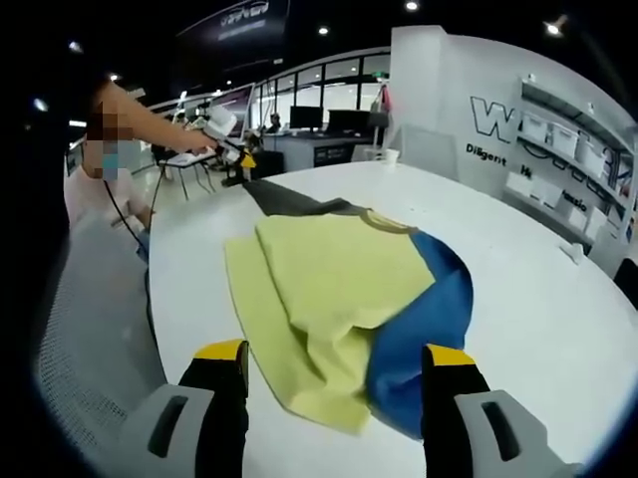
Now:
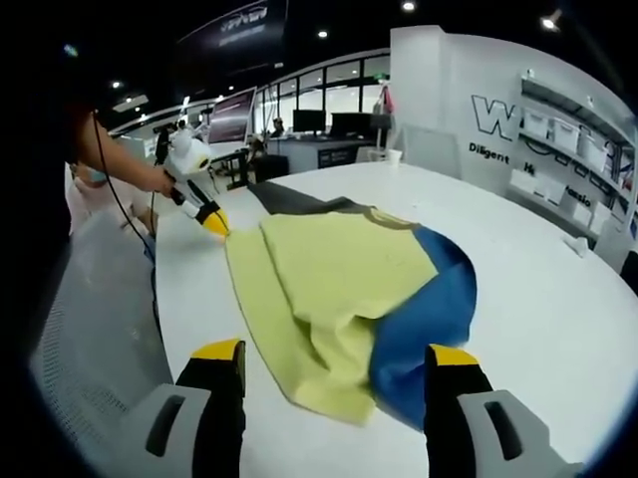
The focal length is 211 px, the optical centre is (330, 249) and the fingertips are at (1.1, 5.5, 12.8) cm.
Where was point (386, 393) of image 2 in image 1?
[382, 403]
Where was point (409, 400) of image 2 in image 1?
[405, 410]
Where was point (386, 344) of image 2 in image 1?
[382, 353]
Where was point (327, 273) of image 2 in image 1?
[324, 279]
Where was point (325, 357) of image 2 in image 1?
[321, 367]
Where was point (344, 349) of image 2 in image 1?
[340, 359]
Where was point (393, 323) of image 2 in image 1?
[389, 332]
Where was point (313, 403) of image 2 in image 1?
[310, 412]
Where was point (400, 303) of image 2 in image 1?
[396, 312]
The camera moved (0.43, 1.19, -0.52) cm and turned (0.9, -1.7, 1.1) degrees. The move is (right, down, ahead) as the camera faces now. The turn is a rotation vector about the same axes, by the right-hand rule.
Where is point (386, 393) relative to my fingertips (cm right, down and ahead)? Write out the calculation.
Match in image 1: (382, 403)
Lens distortion: too large to triangulate
Depth ≈ 14.7 cm
Right of the camera ≈ 4.8 cm
Down from the camera ≈ 12.5 cm
From the fingertips = (right, down, depth) − fingertips = (4.8, 12.5, 14.7) − (1.1, 5.5, 12.8) = (3.7, 7.0, 1.9) cm
Between the fingers? no
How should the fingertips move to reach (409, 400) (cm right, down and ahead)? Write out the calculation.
Match in image 1: (405, 410)
Lens distortion: too large to triangulate
Depth ≈ 14.1 cm
Right of the camera ≈ 6.9 cm
Down from the camera ≈ 13.3 cm
From the fingertips = (right, down, depth) − fingertips = (6.9, 13.3, 14.1) − (1.1, 5.5, 12.8) = (5.8, 7.8, 1.3) cm
Between the fingers? no
